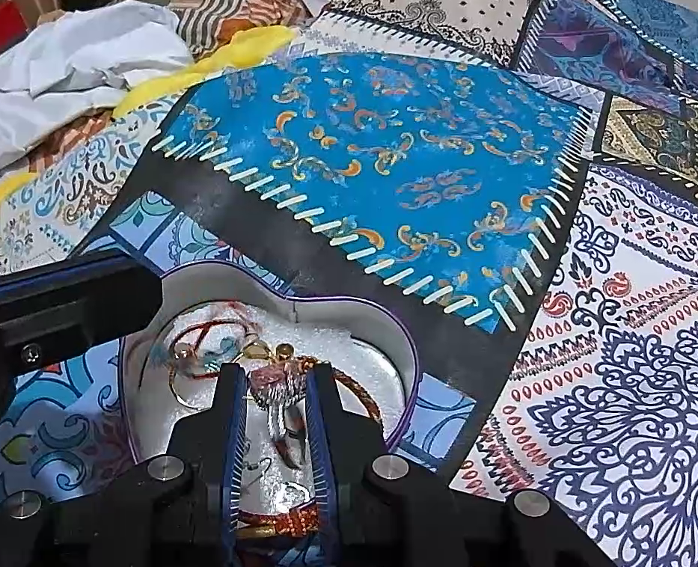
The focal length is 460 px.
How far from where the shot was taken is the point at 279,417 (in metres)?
0.131

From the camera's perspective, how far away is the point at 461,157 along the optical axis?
240 mm

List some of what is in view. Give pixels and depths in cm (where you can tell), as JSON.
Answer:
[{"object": "pink stone", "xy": [278, 393], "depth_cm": 13.6}, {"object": "heart-shaped box", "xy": [403, 370], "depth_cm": 14.8}, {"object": "patchwork bedspread", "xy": [394, 161], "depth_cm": 23.9}, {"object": "red thread bracelet", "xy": [204, 330]}]

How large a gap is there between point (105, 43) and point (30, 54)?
0.138 metres

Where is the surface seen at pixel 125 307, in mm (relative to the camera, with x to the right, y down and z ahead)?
(-54, 6, 102)

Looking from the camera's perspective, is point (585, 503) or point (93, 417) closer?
point (585, 503)

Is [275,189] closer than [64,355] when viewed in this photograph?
No

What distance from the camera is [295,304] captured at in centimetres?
16.4

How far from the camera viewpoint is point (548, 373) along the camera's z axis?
7.00 inches

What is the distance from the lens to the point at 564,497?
0.118 metres

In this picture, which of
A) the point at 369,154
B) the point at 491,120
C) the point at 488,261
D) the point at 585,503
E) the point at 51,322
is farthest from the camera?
the point at 491,120

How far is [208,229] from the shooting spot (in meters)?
0.206

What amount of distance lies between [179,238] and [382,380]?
117 millimetres

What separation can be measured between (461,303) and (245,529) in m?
0.128

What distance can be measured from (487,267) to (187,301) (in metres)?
0.130

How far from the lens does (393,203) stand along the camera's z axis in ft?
0.737

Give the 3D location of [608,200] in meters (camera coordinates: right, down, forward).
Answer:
(0.144, -0.043, 0.221)

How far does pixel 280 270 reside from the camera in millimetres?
198
